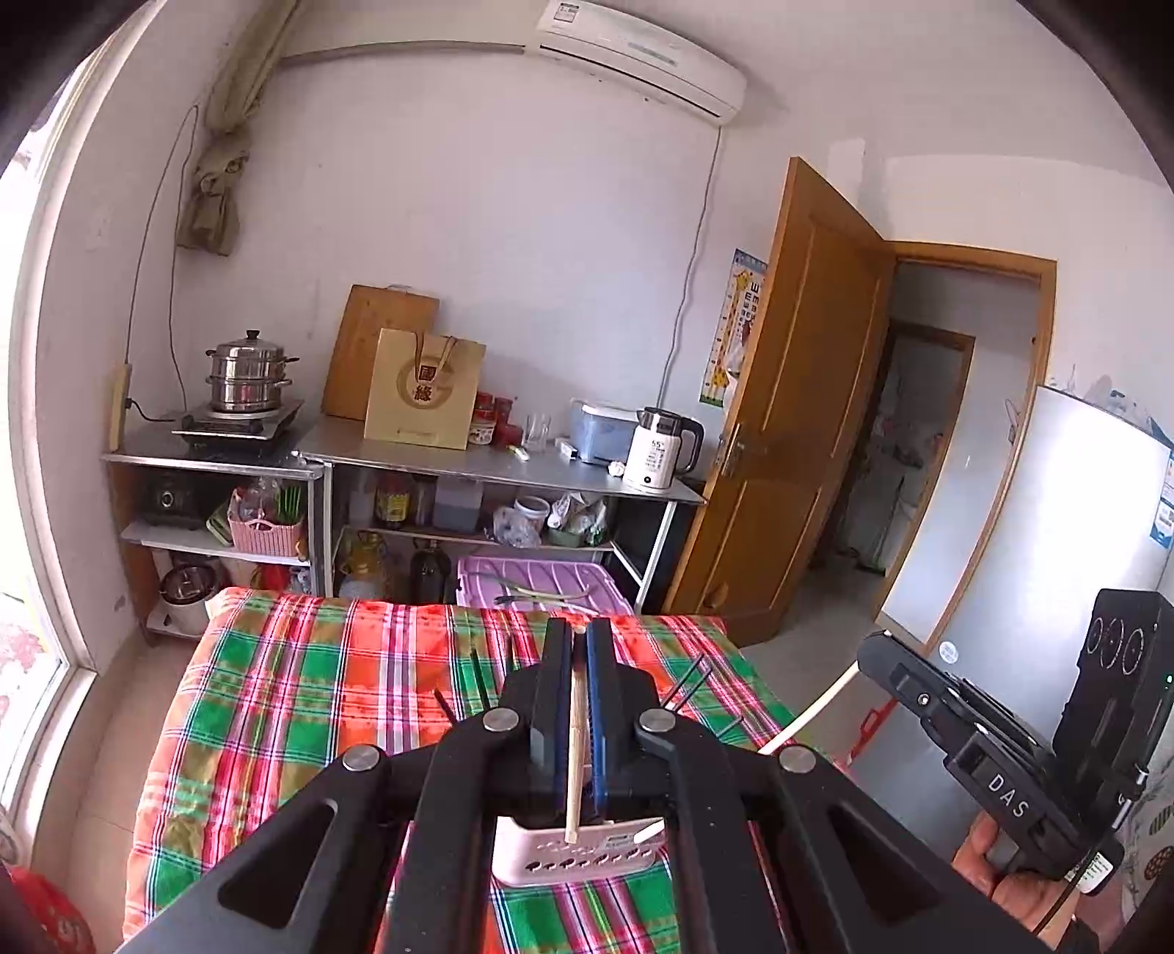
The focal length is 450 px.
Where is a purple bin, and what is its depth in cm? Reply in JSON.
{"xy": [544, 580], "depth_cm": 148.5}
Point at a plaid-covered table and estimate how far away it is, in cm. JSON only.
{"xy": [294, 698], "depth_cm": 37.9}
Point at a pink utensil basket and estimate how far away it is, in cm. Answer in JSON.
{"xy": [580, 856], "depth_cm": 27.4}
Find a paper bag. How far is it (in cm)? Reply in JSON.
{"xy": [426, 390], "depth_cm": 118.1}
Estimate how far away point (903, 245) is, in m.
1.315
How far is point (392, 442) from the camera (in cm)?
119.5
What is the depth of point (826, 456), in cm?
164.7
